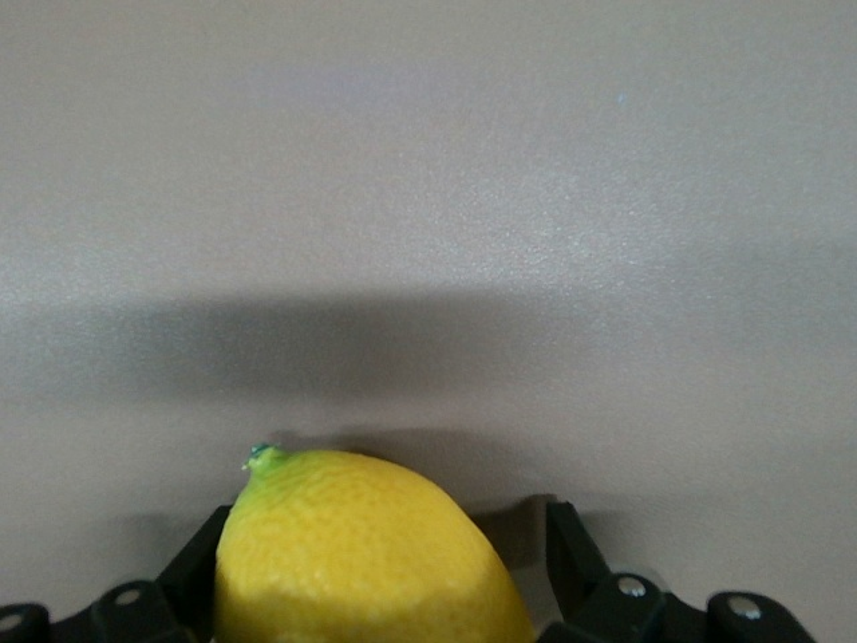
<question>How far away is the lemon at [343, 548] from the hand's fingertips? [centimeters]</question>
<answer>Around 5.9 centimeters</answer>
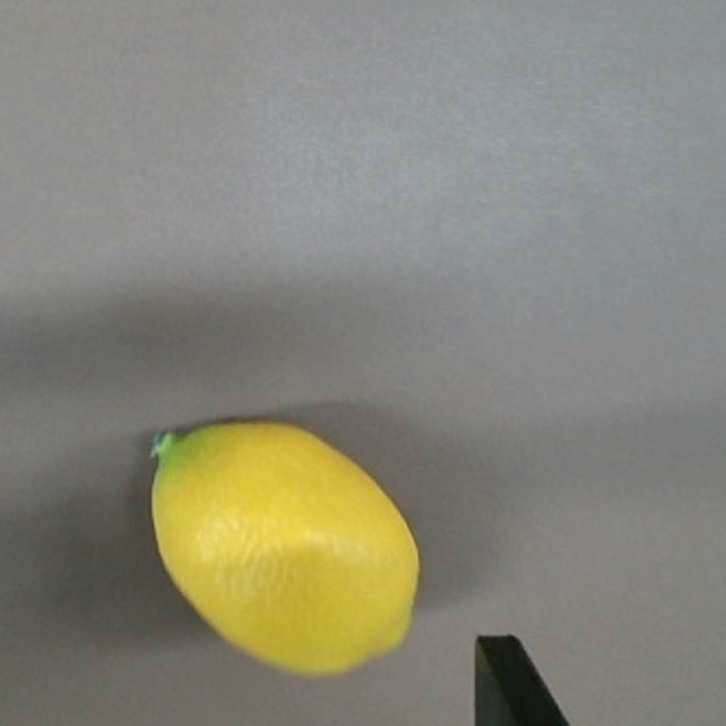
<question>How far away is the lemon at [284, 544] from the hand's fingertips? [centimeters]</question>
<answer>Around 7.5 centimeters</answer>
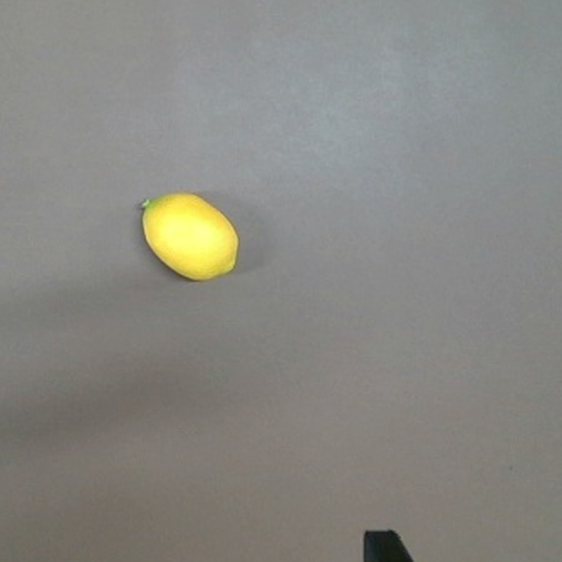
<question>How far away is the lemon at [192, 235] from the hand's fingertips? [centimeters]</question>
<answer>Around 38.4 centimeters</answer>
